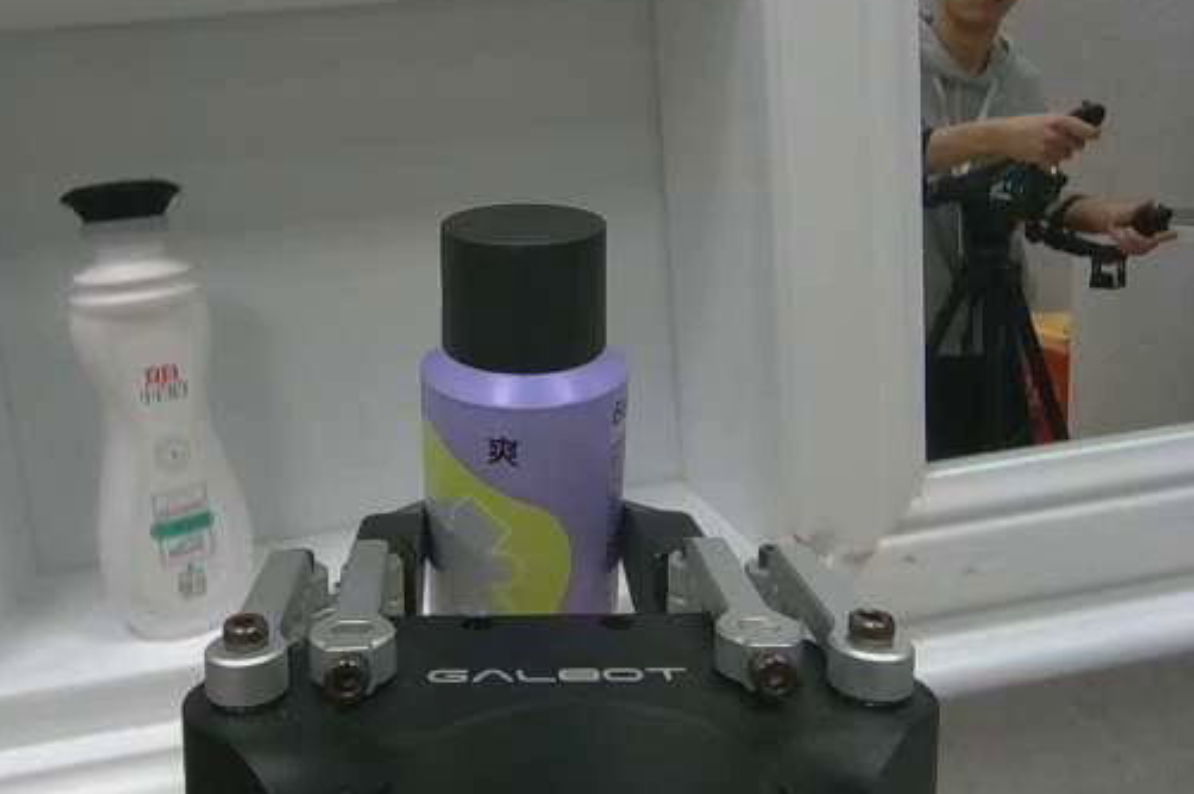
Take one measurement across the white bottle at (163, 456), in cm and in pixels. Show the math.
Physical size ≈ 14.9 cm
Edges: (128, 179), (187, 636)
Size in the image = sqrt((187 - 128)^2 + (636 - 179)^2) = 461 px
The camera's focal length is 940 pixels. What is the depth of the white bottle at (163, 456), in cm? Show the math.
Depth = focal length * physical size / size in the image = 940 * 14.9 / 461 = 30.4 cm
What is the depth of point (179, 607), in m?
0.30
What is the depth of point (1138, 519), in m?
0.31
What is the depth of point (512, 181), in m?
0.38
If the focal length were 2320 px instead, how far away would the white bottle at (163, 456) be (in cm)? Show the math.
Depth = focal length * physical size / size in the image = 2320 * 14.9 / 461 = 75.0 cm
